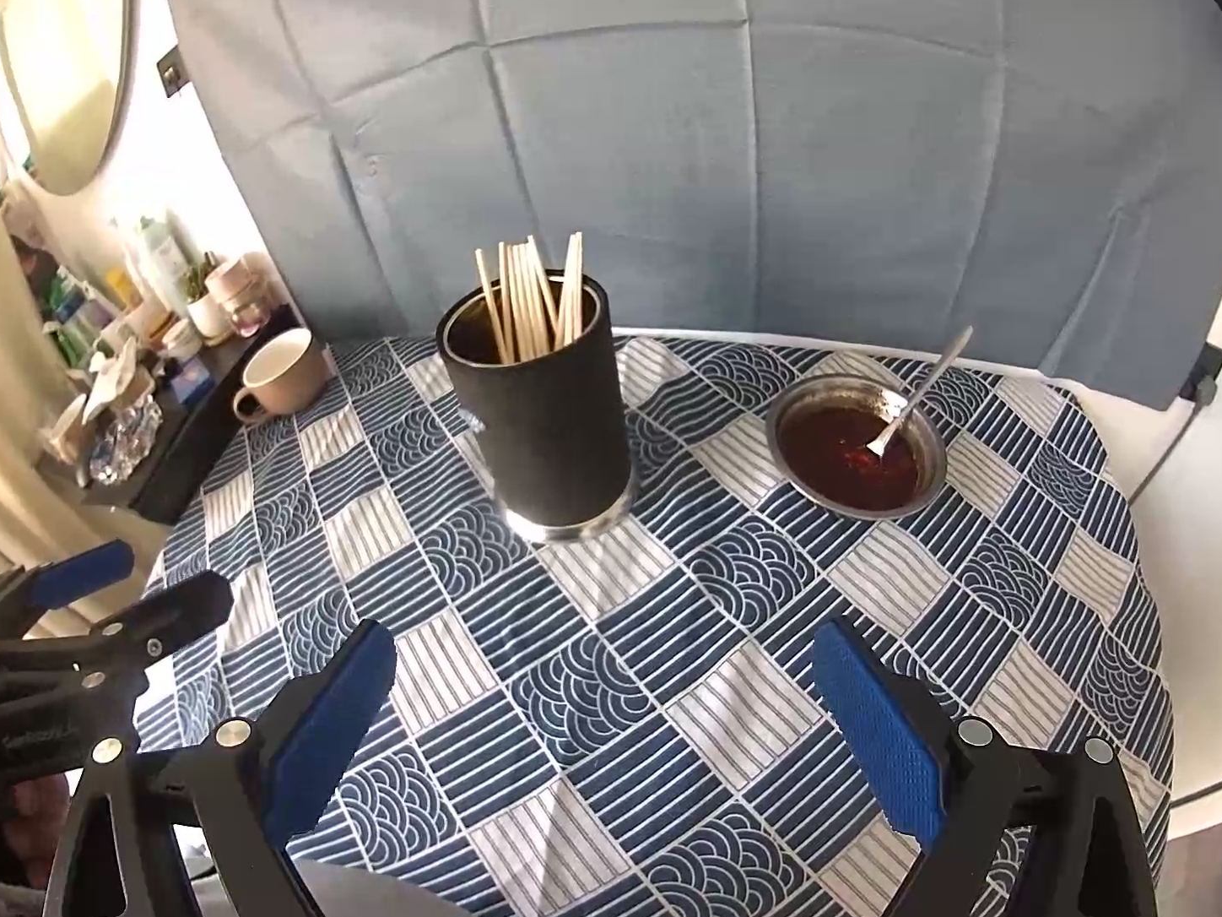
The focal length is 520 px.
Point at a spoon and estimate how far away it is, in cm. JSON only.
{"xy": [957, 344], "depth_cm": 36.0}
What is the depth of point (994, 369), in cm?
42.1
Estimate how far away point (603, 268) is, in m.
0.470
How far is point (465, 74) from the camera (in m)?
0.327
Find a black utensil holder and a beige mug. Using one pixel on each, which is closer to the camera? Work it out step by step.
Black utensil holder: at (548, 421), depth ≈ 29.9 cm
Beige mug: at (286, 375), depth ≈ 48.9 cm
Depths: 29.9 < 48.9
Answer: black utensil holder
